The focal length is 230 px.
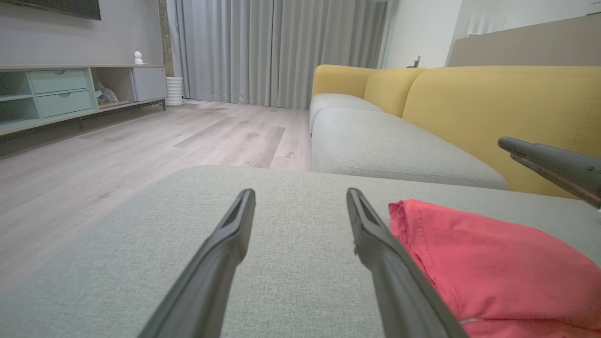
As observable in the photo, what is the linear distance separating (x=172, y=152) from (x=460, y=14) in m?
2.16

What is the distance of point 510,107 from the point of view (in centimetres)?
72.6

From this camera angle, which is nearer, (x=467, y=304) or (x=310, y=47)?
(x=467, y=304)

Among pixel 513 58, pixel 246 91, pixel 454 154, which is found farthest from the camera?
pixel 246 91

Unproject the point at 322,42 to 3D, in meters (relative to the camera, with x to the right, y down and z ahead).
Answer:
(0.324, -1.981, 3.272)

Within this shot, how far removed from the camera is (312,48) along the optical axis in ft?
10.87

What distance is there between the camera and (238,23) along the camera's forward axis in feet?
10.52

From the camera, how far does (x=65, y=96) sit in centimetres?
149.5

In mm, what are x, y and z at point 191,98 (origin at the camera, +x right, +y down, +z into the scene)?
(-1759, -1302, 3656)

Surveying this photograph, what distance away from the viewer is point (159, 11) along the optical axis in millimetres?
2625

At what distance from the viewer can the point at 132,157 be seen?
139.1 cm

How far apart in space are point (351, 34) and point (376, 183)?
3.51 m

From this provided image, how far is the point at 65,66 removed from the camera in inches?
56.43

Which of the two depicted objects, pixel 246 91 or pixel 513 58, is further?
pixel 246 91

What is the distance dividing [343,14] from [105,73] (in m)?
2.96

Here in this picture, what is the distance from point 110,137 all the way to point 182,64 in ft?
7.61

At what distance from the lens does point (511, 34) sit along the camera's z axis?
1.09 m

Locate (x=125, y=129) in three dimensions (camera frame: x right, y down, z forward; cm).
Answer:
(-147.7, -41.5, 188.5)

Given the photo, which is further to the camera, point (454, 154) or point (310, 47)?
point (310, 47)

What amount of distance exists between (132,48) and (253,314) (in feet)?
10.67

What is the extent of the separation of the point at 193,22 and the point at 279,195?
155.63 inches

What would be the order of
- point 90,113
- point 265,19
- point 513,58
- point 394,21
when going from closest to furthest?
1. point 513,58
2. point 90,113
3. point 394,21
4. point 265,19

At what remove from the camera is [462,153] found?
31.24 inches
